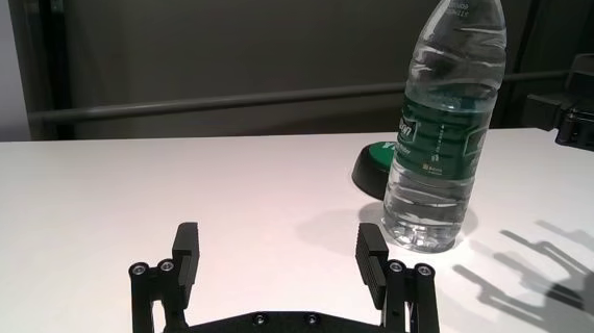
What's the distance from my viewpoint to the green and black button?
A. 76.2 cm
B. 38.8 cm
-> B
